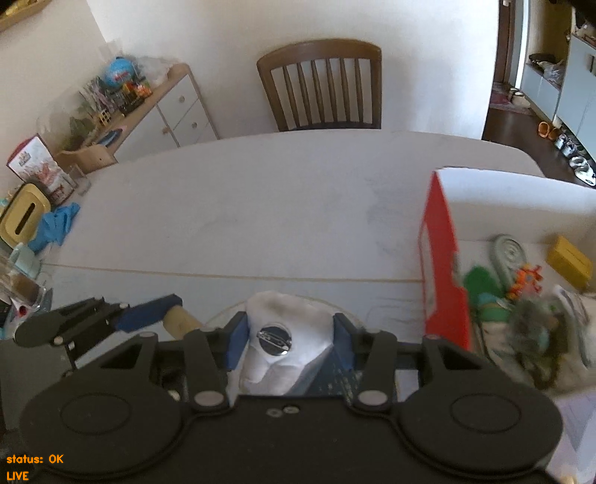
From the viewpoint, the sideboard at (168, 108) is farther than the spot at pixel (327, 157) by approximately 41 centimetres.
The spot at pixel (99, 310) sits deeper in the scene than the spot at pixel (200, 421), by 12 centimetres.
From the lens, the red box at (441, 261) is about 21 centimetres away.
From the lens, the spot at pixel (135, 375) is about 6 centimetres away.
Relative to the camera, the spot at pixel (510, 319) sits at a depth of 19 centimetres.
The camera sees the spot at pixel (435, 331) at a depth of 22 centimetres.
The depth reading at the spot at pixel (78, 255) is 44 centimetres.
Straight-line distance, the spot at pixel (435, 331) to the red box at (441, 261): 6 centimetres.
